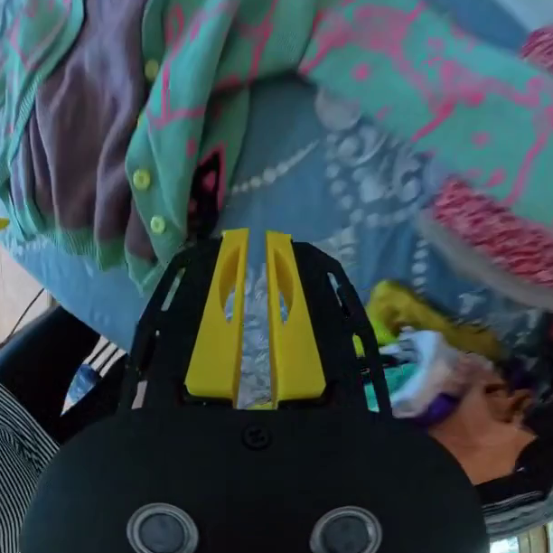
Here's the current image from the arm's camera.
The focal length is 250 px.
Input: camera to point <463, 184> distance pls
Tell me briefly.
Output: I'd say 11.4 inches.
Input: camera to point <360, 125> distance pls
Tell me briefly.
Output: I'd say 12.7 inches.
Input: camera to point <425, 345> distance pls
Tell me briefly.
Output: I'd say 13.7 inches.
